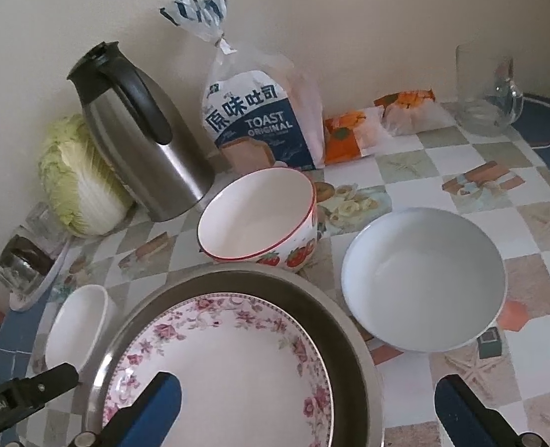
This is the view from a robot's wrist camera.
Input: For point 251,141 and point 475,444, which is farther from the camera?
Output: Point 251,141
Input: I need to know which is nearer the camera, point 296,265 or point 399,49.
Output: Point 296,265
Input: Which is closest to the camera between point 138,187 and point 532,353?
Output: Point 532,353
